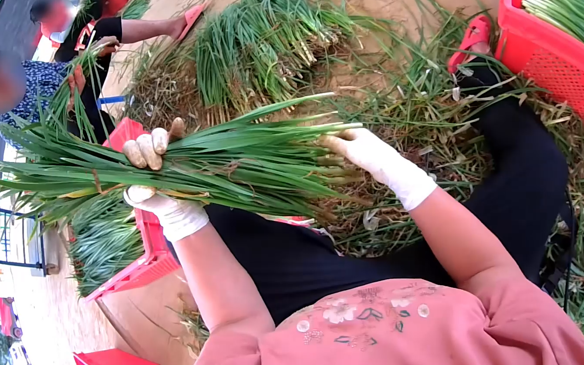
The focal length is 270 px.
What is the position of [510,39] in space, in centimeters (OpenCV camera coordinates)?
(45.7, -31.0, 36.9)

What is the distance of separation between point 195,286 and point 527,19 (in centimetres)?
74.7

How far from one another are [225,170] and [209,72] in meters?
0.738

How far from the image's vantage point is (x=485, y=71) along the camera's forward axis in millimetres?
485

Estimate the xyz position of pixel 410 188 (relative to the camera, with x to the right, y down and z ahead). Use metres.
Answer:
(0.157, 0.009, 0.334)

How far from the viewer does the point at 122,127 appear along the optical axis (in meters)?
0.666

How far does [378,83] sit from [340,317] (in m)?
0.644

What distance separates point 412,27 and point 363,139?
57.0 centimetres

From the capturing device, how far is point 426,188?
0.326 meters

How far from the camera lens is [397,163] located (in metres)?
0.350

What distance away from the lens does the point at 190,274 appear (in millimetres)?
324

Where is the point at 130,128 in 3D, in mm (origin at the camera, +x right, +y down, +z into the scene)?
(-457, -143, 641)

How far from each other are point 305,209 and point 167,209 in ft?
0.700

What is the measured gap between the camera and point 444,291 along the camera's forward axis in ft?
0.746

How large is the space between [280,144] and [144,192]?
0.200m

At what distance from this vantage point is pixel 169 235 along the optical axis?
323 millimetres

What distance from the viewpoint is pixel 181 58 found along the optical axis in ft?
3.355

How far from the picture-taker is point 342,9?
737 millimetres
